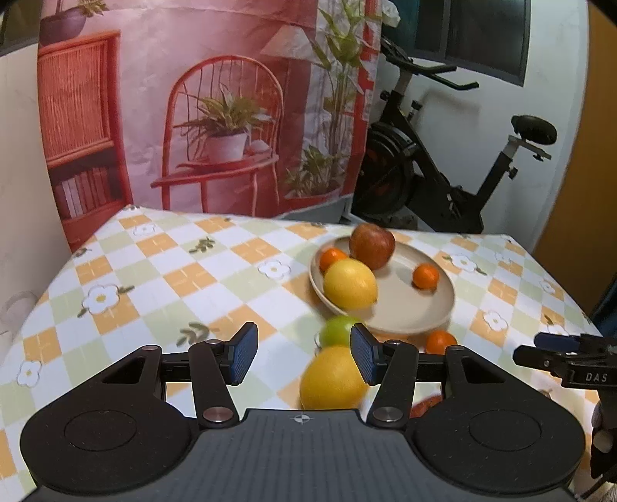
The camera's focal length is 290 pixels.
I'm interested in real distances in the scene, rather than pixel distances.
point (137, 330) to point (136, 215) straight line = 300 millimetres
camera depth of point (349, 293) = 303 millimetres
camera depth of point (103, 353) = 239 millimetres
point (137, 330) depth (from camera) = 273 millimetres
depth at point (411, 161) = 1231 millimetres
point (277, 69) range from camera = 770 millimetres
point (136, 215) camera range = 484 millimetres
